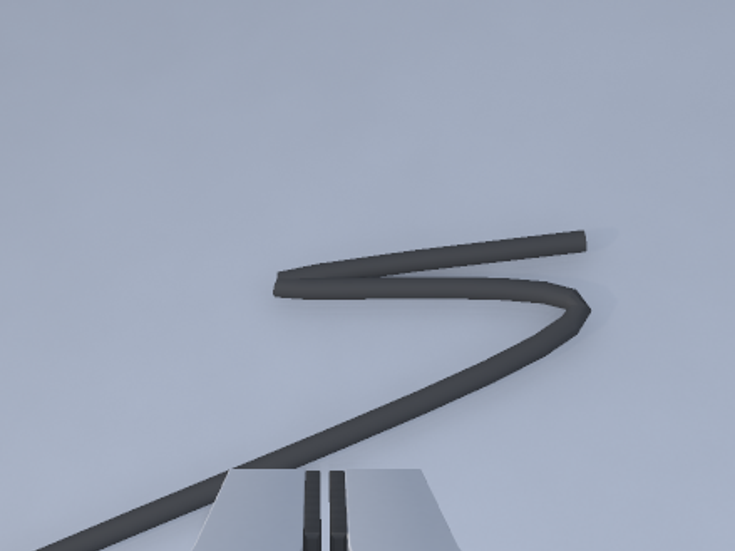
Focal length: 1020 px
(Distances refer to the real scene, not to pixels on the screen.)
dist the spot at (328, 314) to the spot at (533, 322):
5.1 cm
more remote of the spot at (328, 314) and the spot at (4, 34):
the spot at (4, 34)
straight-line distance the spot at (17, 350) to the spot at (181, 233):
5.4 cm
depth reading for the spot at (533, 322):
25.3 cm
the spot at (4, 34)–the spot at (382, 69) distance:
13.0 cm
which nearer the spot at (17, 350) vs the spot at (382, 69):
the spot at (17, 350)
